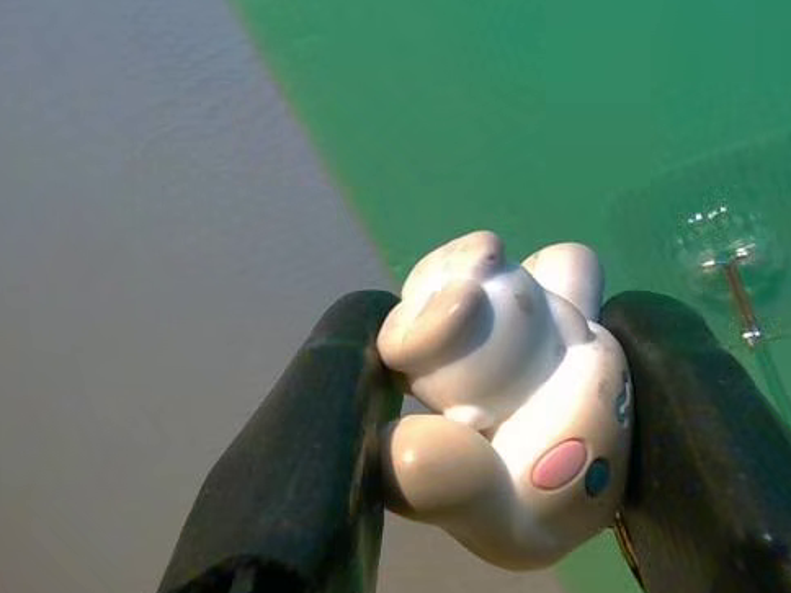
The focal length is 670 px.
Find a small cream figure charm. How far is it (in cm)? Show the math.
Location: (497, 342)
Edge pixels: (500, 240), (512, 570)
Apparent size = sqrt((512 - 500)^2 + (570 - 240)^2) = 330 px
Actual size ≈ 3.8 cm
Depth = focal length * actual size / apparent size = 670 * 3.8 / 330 = 7.7 cm
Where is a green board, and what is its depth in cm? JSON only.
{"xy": [500, 51], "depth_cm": 16.0}
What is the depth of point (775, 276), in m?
0.17
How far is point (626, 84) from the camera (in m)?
0.15
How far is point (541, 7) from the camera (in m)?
0.15
